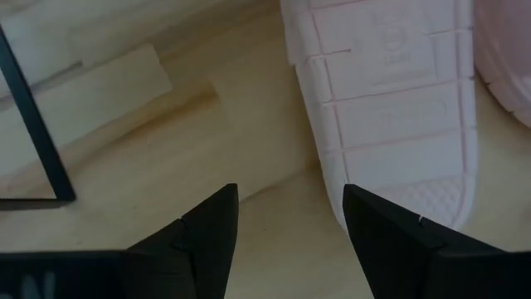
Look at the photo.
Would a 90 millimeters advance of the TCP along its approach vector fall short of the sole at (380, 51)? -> no
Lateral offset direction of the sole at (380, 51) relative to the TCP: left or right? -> right
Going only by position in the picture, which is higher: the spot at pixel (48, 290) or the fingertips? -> the fingertips
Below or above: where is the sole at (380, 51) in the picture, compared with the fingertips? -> above
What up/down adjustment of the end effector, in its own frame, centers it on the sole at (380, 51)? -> 57 millimeters up
